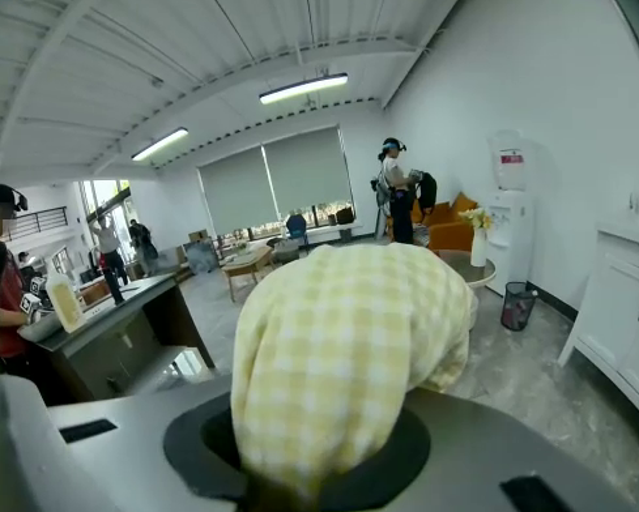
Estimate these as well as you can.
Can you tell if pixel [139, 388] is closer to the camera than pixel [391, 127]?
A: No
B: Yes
B: Yes
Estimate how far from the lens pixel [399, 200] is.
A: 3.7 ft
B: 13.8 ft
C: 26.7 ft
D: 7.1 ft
D: 7.1 ft
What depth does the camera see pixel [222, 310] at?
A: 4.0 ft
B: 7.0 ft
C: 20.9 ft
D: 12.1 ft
B: 7.0 ft
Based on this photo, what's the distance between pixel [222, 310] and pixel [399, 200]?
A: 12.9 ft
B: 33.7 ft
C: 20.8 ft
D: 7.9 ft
D: 7.9 ft
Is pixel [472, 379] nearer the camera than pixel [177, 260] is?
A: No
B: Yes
B: Yes
